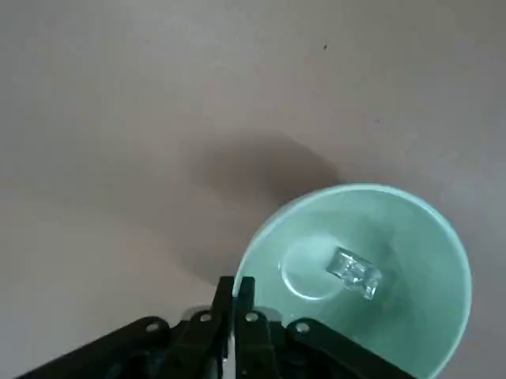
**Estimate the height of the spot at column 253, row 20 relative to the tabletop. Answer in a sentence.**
Measured up from the tabletop, the spot at column 253, row 20 is at 0.000 meters.

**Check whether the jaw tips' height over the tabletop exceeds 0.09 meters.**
no

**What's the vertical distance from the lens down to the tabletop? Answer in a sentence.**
The camera is 0.205 meters above the tabletop.

